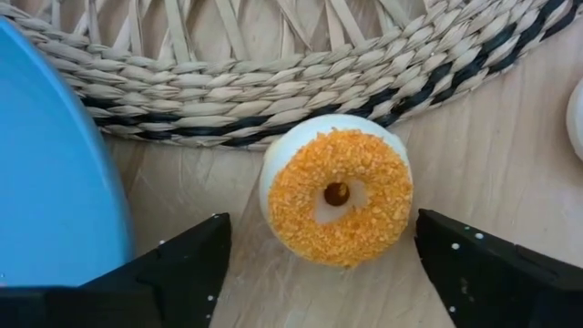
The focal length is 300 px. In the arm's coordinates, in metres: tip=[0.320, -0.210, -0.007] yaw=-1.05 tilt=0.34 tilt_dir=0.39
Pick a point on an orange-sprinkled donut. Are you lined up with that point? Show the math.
Orange-sprinkled donut: pixel (336, 198)
Spot straight below the gripper: (320, 218)
Gap right in the picture ≈ 0.003 m
Gap up in the picture ≈ 0.010 m
Picture right, in the arm's axes = (cos(yaw), sin(yaw)) = (cos(-1.05), sin(-1.05)) = (0.498, -0.867)
Picture up, in the arm's axes = (-sin(yaw), cos(yaw)) = (0.867, 0.498)
Move = gap right × picture right + gap up × picture up = 0.003 × (0.498, -0.867) + 0.010 × (0.867, 0.498) = (0.010, 0.002) m
Target = tip + move = (0.320, -0.210) + (0.010, 0.002) = (0.330, -0.208) m
Distance to move = √(0.010² + 0.002²) = 0.010 m
Lined up (within 0.02 m)? 0.010 < 0.02, so yes
